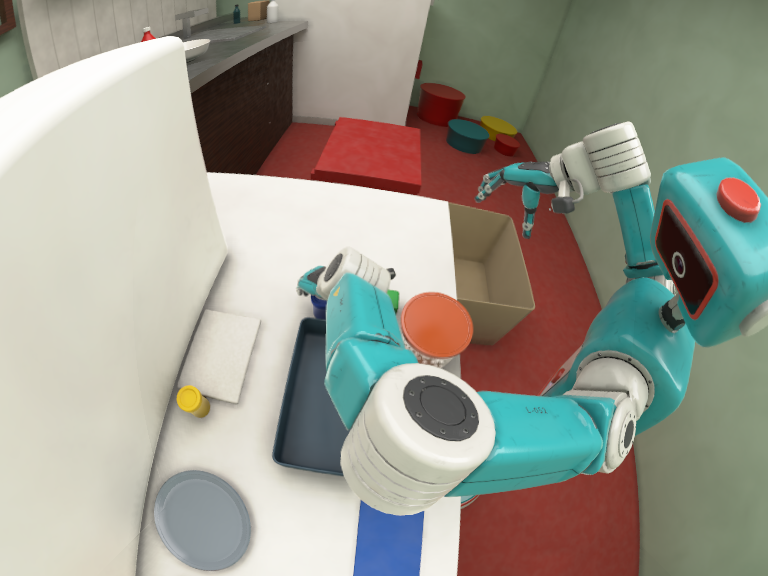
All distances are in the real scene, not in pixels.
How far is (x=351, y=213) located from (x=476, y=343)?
1080 millimetres

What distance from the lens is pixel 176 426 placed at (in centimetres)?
37.9

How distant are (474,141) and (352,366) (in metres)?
2.869

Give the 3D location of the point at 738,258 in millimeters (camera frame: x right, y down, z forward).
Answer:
(254, -21, 126)

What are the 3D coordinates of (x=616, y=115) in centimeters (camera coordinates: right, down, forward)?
(169.3, -125.6, 165.6)

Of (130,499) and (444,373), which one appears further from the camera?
(130,499)

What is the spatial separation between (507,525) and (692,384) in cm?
110.5

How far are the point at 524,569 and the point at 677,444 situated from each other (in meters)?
0.950

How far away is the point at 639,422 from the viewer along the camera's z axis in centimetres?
28.2

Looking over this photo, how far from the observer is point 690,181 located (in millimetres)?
173

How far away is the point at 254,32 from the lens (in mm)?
1496

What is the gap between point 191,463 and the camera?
0.353 metres

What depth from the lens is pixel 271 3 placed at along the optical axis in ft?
5.407

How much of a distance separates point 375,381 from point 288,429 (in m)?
0.294

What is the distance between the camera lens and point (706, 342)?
0.179 meters

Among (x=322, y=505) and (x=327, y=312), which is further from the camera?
(x=322, y=505)

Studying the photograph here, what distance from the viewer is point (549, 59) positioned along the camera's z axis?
2525 mm

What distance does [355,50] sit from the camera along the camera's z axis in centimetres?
209.9

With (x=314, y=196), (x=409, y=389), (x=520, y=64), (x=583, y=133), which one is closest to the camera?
(x=409, y=389)

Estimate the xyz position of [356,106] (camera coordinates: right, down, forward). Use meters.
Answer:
(-0.244, -1.614, 2.526)

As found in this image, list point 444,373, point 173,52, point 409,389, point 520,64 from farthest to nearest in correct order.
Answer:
point 520,64 > point 173,52 > point 444,373 > point 409,389

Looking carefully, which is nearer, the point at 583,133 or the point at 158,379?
the point at 158,379

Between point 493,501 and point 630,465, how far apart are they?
35.24 inches
